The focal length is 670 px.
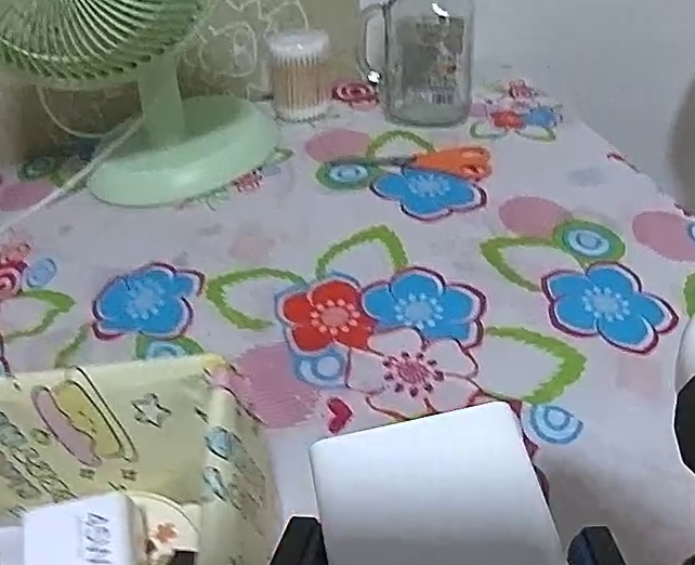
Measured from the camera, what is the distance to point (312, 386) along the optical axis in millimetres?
348

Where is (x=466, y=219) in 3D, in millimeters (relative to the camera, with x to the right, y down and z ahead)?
(82, -45, 461)

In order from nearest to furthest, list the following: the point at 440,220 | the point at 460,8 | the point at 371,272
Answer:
the point at 371,272
the point at 440,220
the point at 460,8

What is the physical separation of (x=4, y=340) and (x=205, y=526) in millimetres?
293

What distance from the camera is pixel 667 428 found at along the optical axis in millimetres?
303

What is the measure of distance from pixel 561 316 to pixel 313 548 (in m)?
0.306

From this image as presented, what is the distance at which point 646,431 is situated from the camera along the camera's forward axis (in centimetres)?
30.3

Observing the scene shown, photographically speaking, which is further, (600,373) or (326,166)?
(326,166)

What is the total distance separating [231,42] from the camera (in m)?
0.629

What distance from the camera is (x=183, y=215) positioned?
1.630ft

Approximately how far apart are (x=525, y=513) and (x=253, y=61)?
619 millimetres

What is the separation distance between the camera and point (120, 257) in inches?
18.21

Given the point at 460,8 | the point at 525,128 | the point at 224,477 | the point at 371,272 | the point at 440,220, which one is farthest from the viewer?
the point at 525,128

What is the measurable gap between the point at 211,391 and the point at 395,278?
210 millimetres

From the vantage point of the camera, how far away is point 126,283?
43.5 centimetres

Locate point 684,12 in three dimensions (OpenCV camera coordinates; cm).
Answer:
(41.2, -36.0, 72.2)

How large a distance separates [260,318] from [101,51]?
8.38 inches

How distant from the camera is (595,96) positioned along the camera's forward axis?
30.40 inches

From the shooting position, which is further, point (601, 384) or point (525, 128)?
point (525, 128)

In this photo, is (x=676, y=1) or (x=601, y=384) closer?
(x=601, y=384)

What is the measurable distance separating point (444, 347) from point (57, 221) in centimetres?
34.5

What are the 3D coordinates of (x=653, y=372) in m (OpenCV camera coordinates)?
(0.167, 0.047, 0.334)

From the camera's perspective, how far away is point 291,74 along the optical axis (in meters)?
0.586
